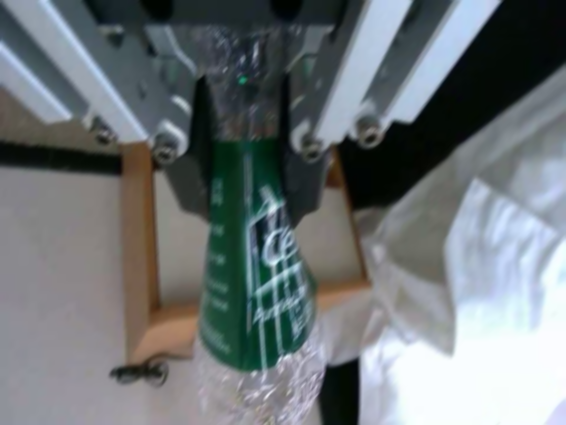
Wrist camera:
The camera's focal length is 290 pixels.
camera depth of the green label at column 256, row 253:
10.3 centimetres.
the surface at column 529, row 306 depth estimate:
33.6 centimetres.
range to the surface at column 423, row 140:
56.5 centimetres.
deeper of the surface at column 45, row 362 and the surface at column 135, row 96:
The surface at column 45, row 362.
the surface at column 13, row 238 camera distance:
62.3 centimetres.
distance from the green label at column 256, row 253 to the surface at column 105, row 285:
71.1 centimetres.
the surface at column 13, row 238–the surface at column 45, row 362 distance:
21.7 centimetres.
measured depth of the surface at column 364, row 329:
68.9 centimetres.
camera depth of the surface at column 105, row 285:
67.7 centimetres.
